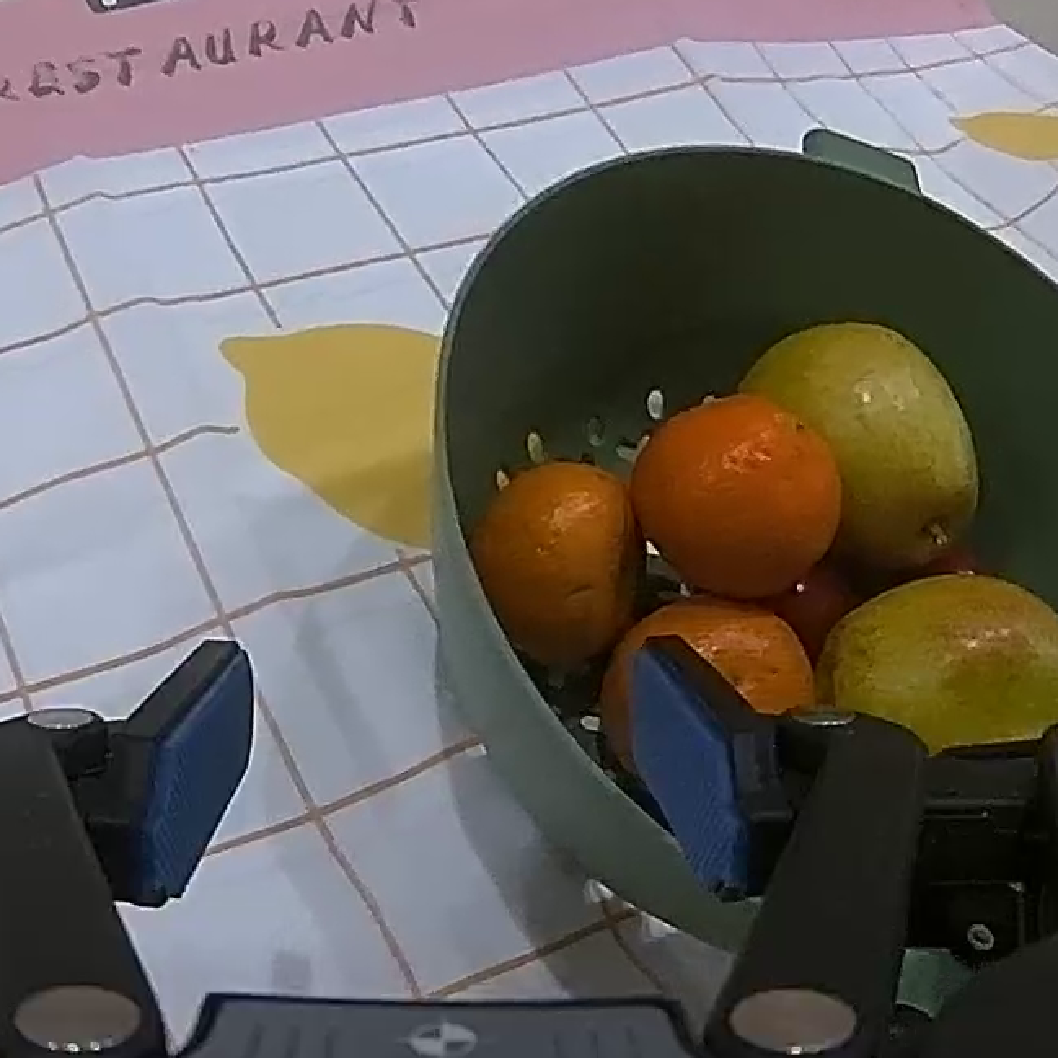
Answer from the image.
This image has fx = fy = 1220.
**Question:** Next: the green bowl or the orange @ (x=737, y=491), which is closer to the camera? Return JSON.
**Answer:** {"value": "orange"}

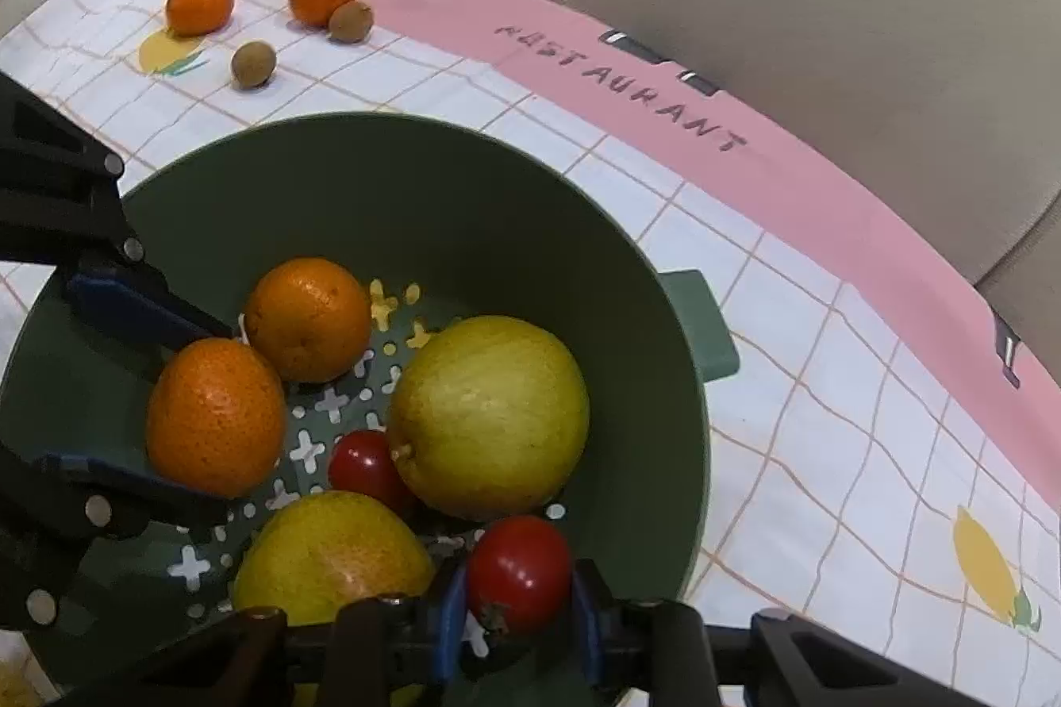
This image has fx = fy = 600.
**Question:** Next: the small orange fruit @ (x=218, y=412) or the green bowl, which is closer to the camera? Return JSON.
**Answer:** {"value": "small orange fruit"}

